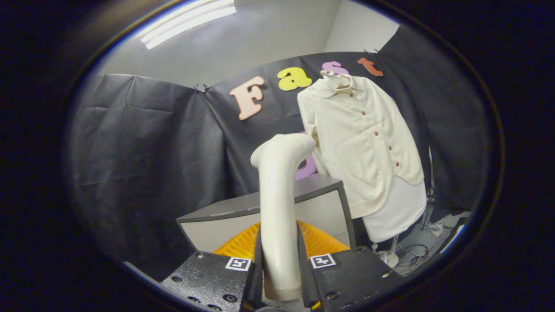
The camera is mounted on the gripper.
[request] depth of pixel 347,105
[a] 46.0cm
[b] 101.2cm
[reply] [a]
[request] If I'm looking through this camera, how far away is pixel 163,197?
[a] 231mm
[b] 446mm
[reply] [b]
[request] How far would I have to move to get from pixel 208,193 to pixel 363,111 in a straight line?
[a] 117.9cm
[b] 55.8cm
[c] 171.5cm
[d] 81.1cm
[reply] [d]
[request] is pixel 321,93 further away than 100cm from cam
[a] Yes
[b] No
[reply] [b]
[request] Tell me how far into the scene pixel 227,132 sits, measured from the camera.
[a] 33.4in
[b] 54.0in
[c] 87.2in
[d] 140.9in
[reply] [a]
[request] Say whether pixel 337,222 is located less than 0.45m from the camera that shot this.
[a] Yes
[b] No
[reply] [a]
